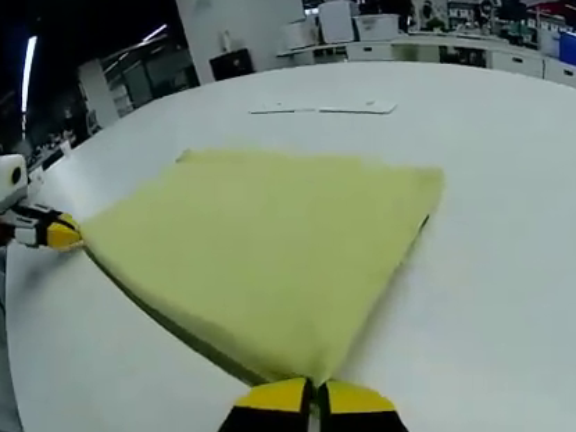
Which one's further back, pixel <522, 168> or pixel <176, 121>?
pixel <176, 121>
Quick check: how far is pixel <176, 121> from pixel <522, 168>, in inches?
31.4
how far between pixel <444, 152> and pixel <430, 388>
(in inches)
9.9
Seen from the camera, which is farther off, pixel <430, 388> or pixel <444, 152>?
pixel <444, 152>
What's the camera's distance to pixel <278, 279>, in inches?
6.6
Which is at a greater distance from the camera, pixel <539, 139> or pixel <117, 136>?
pixel <117, 136>
Estimate the real-world distance between pixel <117, 136> and pixel <278, 279>. (in inches)
43.3
